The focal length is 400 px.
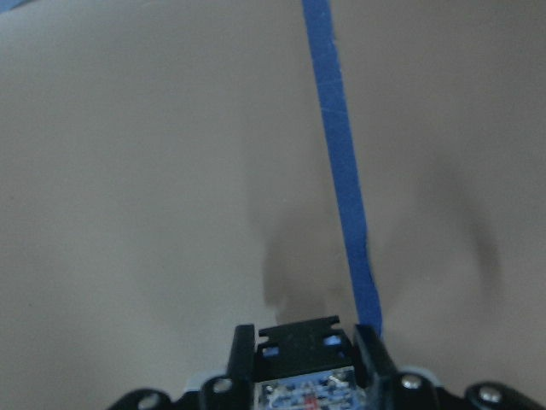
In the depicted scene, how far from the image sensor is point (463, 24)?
0.140 metres

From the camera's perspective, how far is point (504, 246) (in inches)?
6.00

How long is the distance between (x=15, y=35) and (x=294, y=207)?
5.42 inches

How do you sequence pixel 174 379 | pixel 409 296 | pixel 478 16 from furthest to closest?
pixel 174 379 > pixel 409 296 > pixel 478 16

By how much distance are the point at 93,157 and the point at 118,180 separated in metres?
0.015

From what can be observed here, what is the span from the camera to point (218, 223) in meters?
0.168

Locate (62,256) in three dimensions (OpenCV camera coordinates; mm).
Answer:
(-98, 23, 183)

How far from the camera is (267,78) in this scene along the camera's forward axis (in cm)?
15.4

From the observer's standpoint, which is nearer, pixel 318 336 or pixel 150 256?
pixel 318 336

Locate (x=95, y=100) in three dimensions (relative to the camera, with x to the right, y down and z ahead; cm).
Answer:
(-7.5, -4.4, 16.6)

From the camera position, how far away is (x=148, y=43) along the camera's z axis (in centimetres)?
15.8

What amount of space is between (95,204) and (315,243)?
0.098m

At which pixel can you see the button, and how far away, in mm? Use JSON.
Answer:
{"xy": [304, 389], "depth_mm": 135}

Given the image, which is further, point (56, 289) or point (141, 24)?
point (56, 289)

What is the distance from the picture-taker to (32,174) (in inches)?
6.97

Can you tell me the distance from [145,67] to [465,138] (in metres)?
0.128

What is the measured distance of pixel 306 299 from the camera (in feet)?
0.554

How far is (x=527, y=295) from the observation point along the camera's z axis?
0.155 meters
